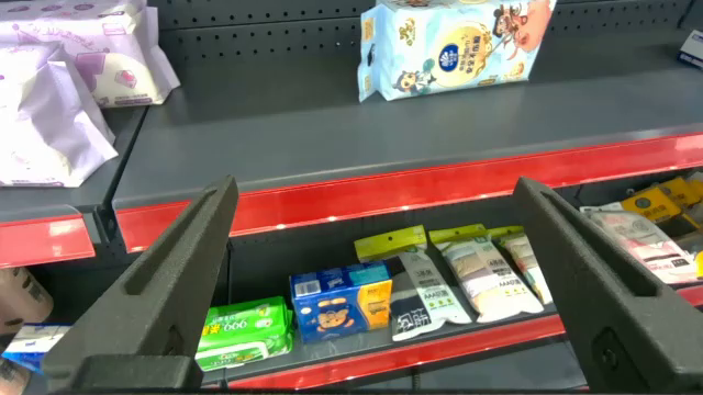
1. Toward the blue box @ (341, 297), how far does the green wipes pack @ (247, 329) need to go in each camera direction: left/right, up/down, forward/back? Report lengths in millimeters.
149 to the right; 50 up; 4 forward
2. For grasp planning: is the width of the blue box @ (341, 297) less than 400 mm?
yes
